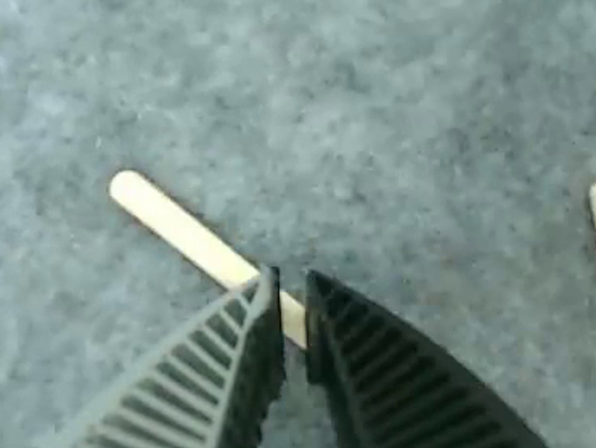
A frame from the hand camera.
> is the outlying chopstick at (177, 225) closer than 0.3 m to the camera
Yes
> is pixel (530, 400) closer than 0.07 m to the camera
No
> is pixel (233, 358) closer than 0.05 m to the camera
No
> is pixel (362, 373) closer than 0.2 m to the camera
Yes
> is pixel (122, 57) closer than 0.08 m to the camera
No
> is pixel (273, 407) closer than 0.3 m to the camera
Yes
